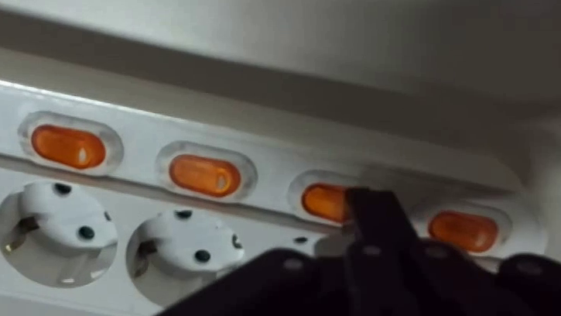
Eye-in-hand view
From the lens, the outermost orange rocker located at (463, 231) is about 17.3 centimetres away.
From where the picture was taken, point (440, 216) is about 17.1 centimetres away.
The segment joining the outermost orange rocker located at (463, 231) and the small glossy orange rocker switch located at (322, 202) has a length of 4.5 centimetres.
